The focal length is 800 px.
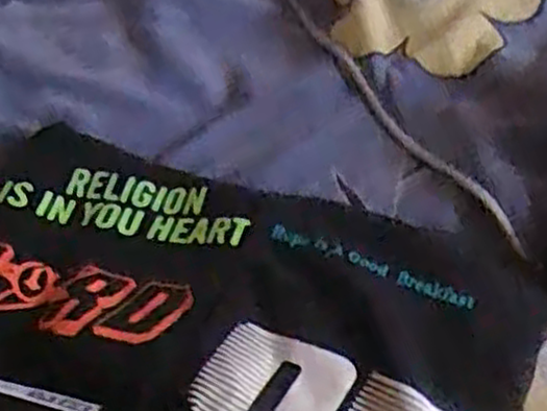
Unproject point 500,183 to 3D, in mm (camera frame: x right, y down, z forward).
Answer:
(181, -15, 659)

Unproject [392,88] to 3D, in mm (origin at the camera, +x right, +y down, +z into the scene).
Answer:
(105, -101, 743)

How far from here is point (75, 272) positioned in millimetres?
568

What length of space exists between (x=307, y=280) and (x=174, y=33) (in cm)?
36.2

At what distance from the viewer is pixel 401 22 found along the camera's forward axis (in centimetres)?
76.7

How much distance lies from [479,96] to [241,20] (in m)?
0.282

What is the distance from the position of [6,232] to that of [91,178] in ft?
0.255

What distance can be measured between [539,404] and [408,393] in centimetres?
10.6

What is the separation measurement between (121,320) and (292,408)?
5.19 inches

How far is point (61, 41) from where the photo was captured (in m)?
0.829

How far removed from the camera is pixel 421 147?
0.695m

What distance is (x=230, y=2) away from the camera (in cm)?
87.6

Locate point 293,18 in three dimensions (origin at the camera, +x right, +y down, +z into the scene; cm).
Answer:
(1.9, -19.2, 88.4)

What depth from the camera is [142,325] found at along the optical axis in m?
0.529

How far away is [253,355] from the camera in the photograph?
50.3 cm

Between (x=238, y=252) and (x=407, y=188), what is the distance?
6.87 inches

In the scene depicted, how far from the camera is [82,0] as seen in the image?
85.9 cm

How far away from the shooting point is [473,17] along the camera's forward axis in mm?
767
